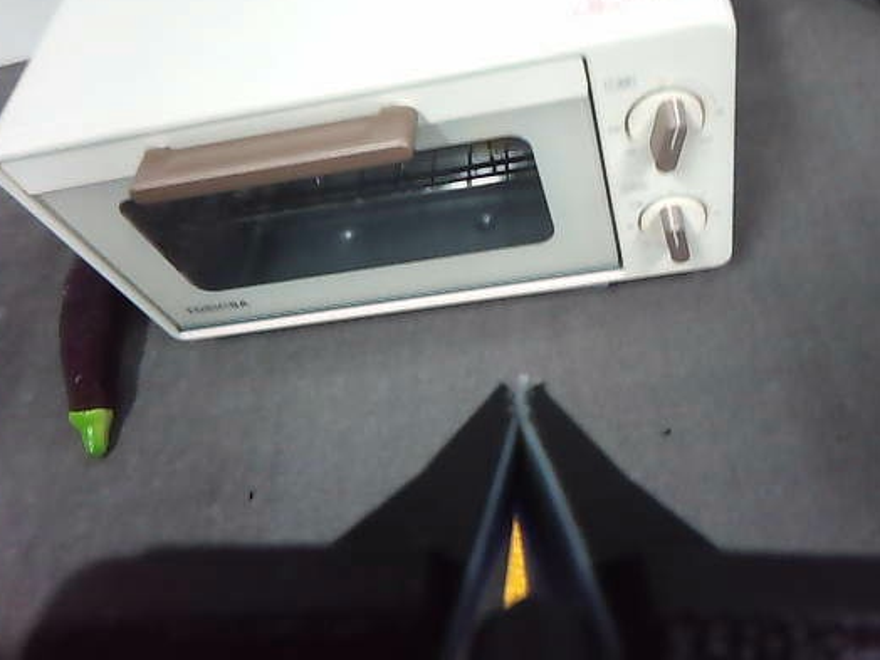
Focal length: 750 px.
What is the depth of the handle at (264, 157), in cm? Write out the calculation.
True size ≈ 13.4 cm
Opposite edges: (133, 181), (415, 130)
Size in pixels = √((415 - 133)² + (181 - 130)²) = 287 px
Distance = focal length · true size / size in pixels = 750 · 13.4 / 287 = 35.0 cm
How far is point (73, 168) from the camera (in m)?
0.371
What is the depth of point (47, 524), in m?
0.464
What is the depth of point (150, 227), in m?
0.418
